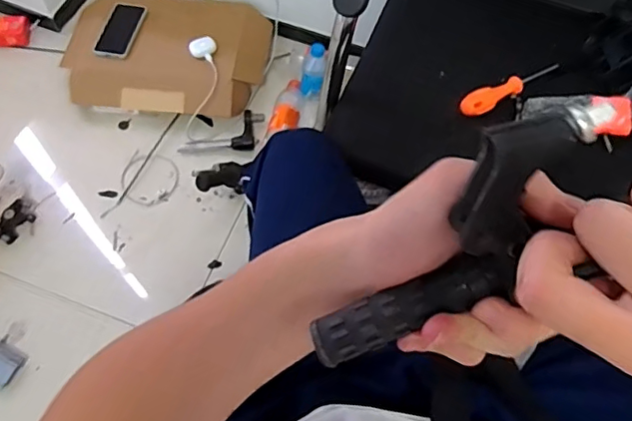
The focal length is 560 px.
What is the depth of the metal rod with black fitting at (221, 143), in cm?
126.3
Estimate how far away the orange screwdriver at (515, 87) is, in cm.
82.0
